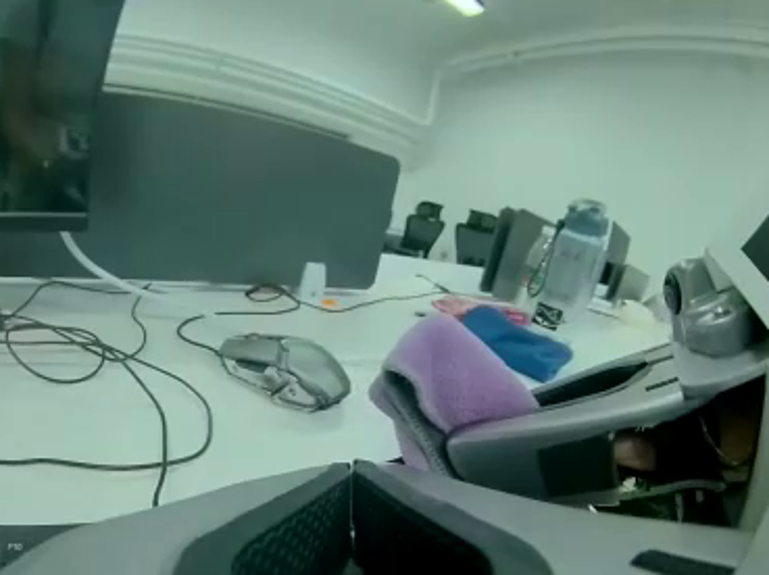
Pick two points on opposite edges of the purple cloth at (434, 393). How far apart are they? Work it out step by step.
Actual span ≈ 5.7 cm
Endpoints: (395, 420), (494, 354)
Span in pixels = sqrt((494 - 395)^2 + (420 - 354)^2) = 119 px
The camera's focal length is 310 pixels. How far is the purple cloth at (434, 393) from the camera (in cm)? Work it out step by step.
Depth = focal length * actual span / span in pixels = 310 * 5.7 / 119 = 14.8 cm
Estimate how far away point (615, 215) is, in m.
2.026
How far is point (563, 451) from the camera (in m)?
0.087
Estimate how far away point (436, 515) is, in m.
0.068
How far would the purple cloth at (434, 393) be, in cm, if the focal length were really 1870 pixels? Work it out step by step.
Depth = focal length * actual span / span in pixels = 1870 * 5.7 / 119 = 89.6 cm
